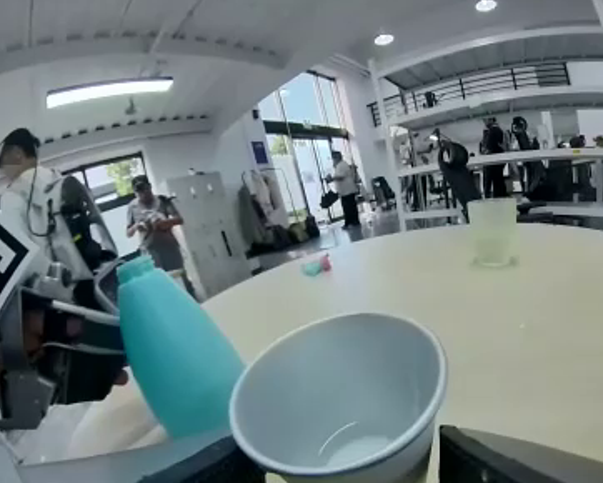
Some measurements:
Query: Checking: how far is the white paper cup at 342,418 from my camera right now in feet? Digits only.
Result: 0.3
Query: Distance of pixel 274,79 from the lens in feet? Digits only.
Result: 10.6
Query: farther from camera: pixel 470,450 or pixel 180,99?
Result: pixel 180,99
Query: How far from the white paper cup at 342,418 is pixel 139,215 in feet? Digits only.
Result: 9.5
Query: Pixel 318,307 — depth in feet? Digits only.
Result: 1.2
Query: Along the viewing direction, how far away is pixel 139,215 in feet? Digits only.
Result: 8.0
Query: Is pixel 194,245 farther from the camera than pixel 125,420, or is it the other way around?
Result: pixel 194,245
